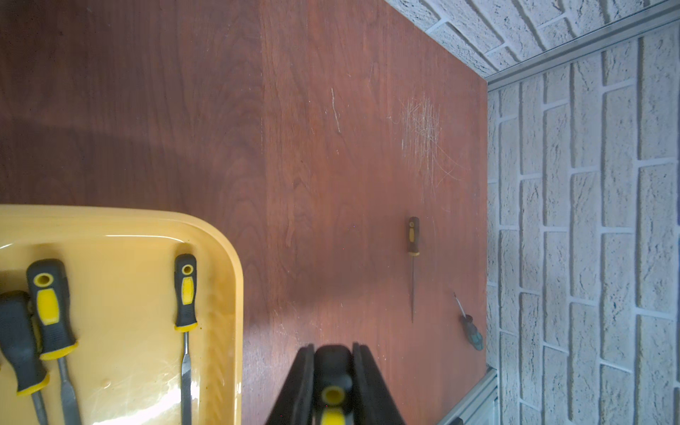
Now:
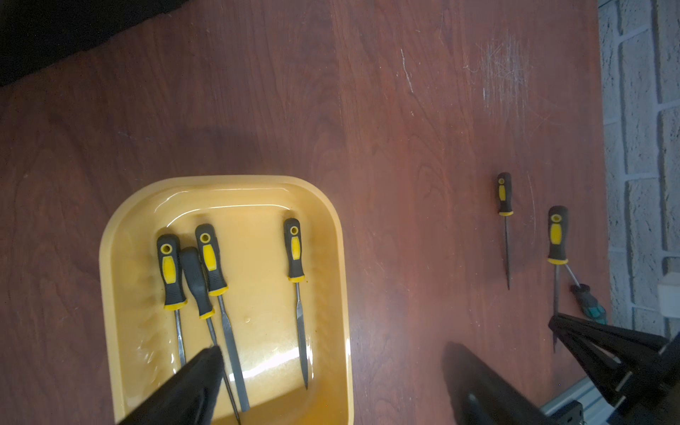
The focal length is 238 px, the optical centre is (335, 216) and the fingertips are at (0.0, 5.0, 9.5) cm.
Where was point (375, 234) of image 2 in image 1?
[290, 271]
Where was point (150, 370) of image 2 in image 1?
out of view
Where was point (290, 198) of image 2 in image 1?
[188, 231]
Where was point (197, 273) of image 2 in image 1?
[22, 330]
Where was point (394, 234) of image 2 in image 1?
[310, 271]
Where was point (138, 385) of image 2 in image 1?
out of view
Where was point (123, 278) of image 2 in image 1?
out of view
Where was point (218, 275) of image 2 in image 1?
[61, 329]
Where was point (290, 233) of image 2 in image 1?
[182, 273]
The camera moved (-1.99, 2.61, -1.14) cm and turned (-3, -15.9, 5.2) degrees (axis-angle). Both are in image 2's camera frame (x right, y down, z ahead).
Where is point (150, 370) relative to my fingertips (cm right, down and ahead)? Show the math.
Same point in image 1: out of view, so can't triangulate
Depth ≈ 18.5 cm
Right of the camera ≈ -14.4 cm
Down from the camera ≈ 11.3 cm
Offset = (right, down, depth) - fingertips = (-14.4, 11.3, 18.5) - (0.0, 5.0, 9.5) = (-14.4, 6.3, 9.0) cm
Would the fingertips close on that exact spot? no
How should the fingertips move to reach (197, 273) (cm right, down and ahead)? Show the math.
Same point in image 1: (22, 330)
Lens distortion: small
Without the rotation = (22, 330) rotated by (3, 15.9, -5.2) degrees = (168, 308)
Parallax in y = 308 - 273 = 35 px
Pixels from centre = 308 - 216 = 92 px
Depth = (focal length × move down - pixels from centre × move ahead) / parallax = (238 × 2.61 - 92 × (-1.14)) / 35 = (621.18 - (-104.88)) / 35 = 726.06 / 35 = 20.7 cm
Right of the camera ≈ -12.0 cm
Down from the camera ≈ 4.6 cm
Offset = (right, down, depth) - fingertips = (-12.0, 4.6, 20.7) - (0.0, 5.0, 9.5) = (-12.0, -0.4, 11.2) cm
Would the fingertips close on that exact spot? no
